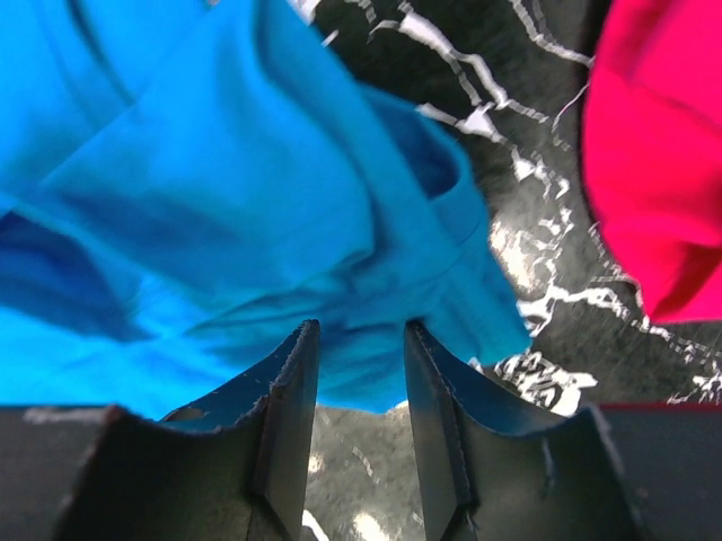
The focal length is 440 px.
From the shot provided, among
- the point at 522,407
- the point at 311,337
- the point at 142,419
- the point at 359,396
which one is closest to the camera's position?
the point at 142,419

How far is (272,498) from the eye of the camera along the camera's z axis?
7.5 cm

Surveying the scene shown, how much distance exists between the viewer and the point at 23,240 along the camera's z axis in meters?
0.158

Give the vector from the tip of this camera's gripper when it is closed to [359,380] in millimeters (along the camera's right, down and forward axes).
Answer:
(0, 18, 8)

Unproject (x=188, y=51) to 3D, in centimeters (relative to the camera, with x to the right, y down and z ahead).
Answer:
(-5.3, -6.7, 13.0)

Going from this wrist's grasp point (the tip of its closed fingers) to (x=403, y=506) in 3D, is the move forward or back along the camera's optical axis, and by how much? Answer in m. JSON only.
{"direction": "forward", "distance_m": 0.044}

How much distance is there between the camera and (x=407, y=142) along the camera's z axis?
14.1 centimetres

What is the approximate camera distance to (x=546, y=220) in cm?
14.4

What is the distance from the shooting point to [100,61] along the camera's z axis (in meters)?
0.144

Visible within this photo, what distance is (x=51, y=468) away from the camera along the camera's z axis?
0.032 m

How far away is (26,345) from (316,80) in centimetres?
16.7

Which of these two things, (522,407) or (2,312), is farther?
(2,312)

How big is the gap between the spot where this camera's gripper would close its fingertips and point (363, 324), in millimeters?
5

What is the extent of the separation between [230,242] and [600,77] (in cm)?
12.1

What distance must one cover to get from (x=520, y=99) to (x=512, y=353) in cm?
8.2

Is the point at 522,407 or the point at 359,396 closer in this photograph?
the point at 522,407

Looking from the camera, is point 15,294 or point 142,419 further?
point 15,294

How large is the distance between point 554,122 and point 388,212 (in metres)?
0.057

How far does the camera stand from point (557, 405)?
0.165 metres

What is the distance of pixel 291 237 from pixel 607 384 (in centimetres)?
12.5

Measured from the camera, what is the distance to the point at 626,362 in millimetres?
155

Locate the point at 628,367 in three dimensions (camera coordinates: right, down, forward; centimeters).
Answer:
(9.4, 3.3, 15.6)

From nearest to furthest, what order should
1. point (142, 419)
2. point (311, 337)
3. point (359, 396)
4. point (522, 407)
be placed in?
1. point (142, 419)
2. point (522, 407)
3. point (311, 337)
4. point (359, 396)

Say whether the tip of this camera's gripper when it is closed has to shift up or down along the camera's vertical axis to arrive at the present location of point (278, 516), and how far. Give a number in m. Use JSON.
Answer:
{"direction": "down", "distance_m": 0.025}

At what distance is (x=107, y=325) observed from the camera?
16.0cm

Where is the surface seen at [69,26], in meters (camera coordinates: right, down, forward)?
(-0.094, -0.079, 0.139)

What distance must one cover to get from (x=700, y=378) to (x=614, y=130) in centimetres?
9.5
